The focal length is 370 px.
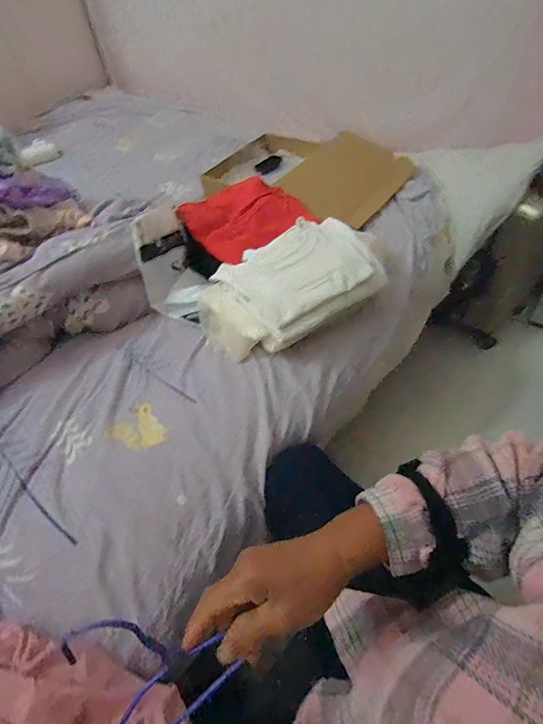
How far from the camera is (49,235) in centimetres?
82.3

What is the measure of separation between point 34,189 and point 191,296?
47.0cm

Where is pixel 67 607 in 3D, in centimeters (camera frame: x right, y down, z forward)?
(-28.1, 33.8, 50.2)

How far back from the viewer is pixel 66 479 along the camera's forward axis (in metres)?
0.62

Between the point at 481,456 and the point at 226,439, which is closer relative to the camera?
the point at 481,456

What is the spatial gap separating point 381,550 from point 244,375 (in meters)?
0.47

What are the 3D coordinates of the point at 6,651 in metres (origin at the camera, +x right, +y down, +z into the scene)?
(-0.328, 0.359, 0.452)

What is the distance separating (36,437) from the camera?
2.209 feet

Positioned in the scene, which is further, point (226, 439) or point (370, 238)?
point (370, 238)

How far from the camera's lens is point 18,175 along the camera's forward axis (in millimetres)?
863

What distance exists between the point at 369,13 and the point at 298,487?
1864 millimetres

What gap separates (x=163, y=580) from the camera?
1.779 ft

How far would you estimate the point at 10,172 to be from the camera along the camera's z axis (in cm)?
84.7

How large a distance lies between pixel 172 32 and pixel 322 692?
104.15 inches

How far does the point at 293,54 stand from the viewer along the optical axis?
1783 millimetres

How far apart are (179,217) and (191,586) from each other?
2.676 feet

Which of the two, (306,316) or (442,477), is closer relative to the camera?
(442,477)

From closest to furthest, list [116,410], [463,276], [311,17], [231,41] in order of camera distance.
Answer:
[116,410], [463,276], [311,17], [231,41]

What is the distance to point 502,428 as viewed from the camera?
135.1cm

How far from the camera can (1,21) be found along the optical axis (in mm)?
1548

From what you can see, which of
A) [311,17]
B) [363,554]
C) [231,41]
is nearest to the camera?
[363,554]

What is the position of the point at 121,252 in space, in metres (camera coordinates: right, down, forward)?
(-0.333, -0.244, 0.812)

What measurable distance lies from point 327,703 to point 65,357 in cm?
76.7
